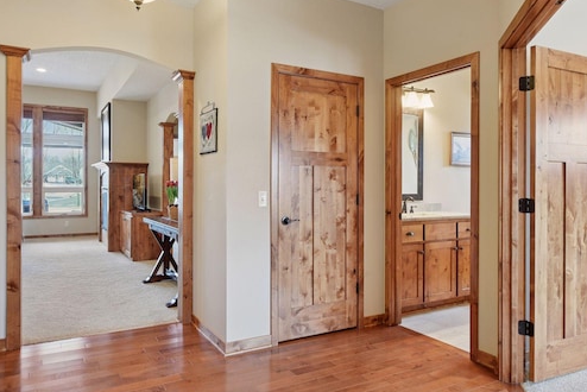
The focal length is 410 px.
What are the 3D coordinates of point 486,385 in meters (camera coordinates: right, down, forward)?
(1.17, 1.15, 2.60)

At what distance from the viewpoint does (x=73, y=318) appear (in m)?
3.63

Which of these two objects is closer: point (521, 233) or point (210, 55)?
point (521, 233)

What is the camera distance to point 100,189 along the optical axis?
8533 mm

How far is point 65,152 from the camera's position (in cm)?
883

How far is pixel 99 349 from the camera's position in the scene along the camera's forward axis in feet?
9.79

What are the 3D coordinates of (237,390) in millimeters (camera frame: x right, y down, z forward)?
(-337, 1147, 2445)

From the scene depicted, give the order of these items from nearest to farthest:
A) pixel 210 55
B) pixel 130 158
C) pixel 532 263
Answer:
pixel 532 263 → pixel 210 55 → pixel 130 158

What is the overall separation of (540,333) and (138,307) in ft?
11.0

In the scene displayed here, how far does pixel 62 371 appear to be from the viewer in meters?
2.62

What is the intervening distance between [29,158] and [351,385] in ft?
28.0

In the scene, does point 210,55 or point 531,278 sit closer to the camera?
point 531,278

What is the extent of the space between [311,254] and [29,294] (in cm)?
324

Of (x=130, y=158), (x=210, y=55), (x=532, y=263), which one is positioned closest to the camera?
(x=532, y=263)

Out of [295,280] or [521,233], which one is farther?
[295,280]

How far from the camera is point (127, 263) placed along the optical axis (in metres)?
6.26

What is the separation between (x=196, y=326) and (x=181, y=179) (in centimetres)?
126

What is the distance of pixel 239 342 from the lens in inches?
119

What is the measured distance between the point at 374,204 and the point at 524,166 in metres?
1.32

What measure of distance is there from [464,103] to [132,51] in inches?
152

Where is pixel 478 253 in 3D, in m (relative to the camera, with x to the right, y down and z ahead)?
(1.27, 0.40, 2.94)

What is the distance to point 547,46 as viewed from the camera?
2716 millimetres

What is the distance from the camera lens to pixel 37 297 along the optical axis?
4255mm
